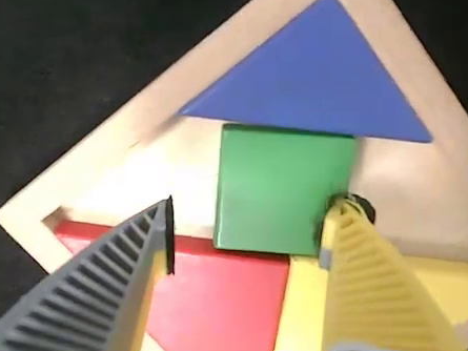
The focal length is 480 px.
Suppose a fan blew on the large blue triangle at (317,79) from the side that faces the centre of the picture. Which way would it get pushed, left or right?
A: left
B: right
B
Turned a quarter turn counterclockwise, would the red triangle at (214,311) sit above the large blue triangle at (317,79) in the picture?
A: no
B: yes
A
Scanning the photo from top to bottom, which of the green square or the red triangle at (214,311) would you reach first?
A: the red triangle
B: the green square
B
